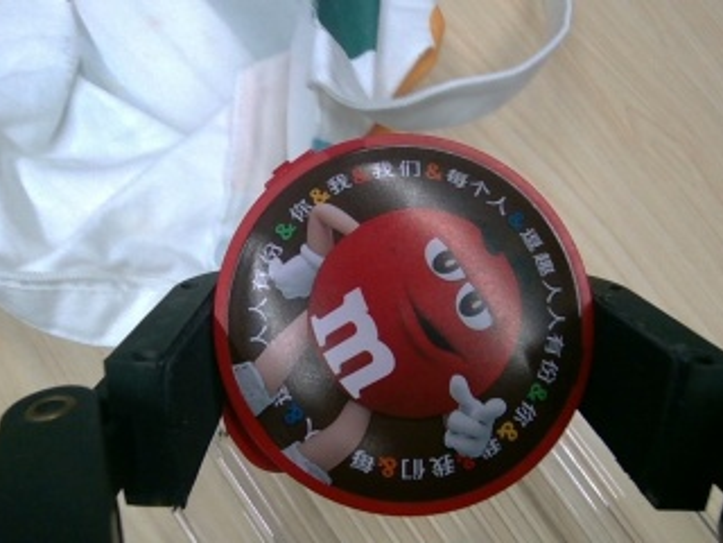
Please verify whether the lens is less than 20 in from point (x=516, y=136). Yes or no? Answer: Yes
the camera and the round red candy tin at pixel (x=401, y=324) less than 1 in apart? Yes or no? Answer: No
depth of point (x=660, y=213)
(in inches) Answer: Roughly 11.7 in
